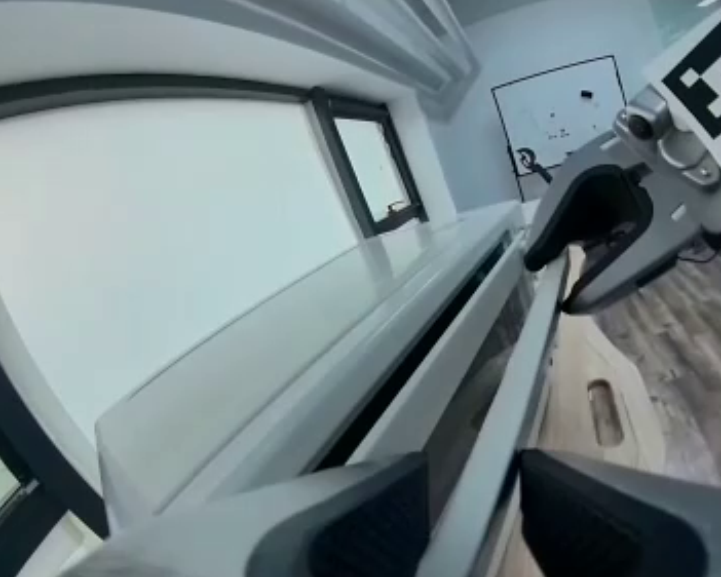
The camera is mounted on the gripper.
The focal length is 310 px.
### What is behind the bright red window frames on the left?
The window frames are dark grey or black, not red, and a plain bright white area shows behind them.

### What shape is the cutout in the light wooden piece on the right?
An elongated slot with rounded ends

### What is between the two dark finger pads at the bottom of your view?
The pale, narrow edge of a long panel is between them.

### Of point (378, 58) and the spot at (518, 399), which has the smaller depth?
The spot at (518, 399)

